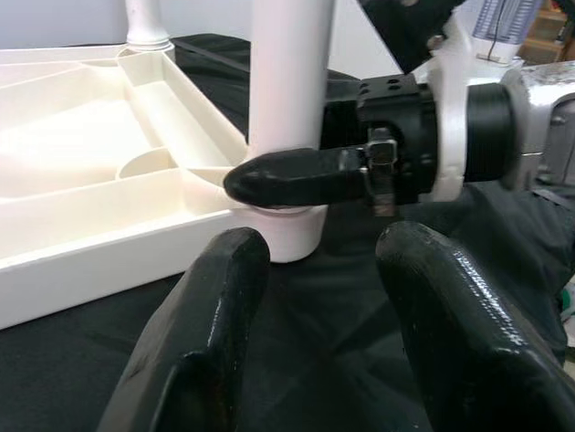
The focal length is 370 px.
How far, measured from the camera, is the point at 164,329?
0.062 m

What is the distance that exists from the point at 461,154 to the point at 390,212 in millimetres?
38

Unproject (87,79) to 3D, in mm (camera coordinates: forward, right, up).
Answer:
(327, -174, 118)

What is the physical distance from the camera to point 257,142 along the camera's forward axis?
0.591ft

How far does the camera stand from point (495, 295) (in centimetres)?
6.3

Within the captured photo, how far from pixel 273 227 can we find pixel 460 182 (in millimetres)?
90

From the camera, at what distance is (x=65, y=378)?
14.5 centimetres

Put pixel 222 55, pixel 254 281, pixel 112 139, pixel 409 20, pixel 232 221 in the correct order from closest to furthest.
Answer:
1. pixel 254 281
2. pixel 409 20
3. pixel 232 221
4. pixel 112 139
5. pixel 222 55

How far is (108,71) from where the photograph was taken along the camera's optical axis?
1.104ft

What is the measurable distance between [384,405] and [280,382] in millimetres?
42

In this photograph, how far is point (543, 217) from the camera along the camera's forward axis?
0.277m

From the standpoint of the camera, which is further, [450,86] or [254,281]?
[450,86]

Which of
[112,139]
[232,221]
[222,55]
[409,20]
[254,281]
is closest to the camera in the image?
[254,281]

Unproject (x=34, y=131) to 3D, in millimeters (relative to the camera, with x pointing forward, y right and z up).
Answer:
(285, -192, 64)

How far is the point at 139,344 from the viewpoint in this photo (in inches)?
2.51

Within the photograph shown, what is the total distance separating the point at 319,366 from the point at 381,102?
119mm

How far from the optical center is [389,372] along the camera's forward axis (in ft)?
0.520

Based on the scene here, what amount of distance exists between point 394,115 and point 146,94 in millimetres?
253

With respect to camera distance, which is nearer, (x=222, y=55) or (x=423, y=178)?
(x=423, y=178)

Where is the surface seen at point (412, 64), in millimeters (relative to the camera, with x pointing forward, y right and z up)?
(150, 51, 61)

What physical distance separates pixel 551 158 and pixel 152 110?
0.905 ft

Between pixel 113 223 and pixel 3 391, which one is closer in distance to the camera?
pixel 3 391

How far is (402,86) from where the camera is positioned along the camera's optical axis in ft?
0.565
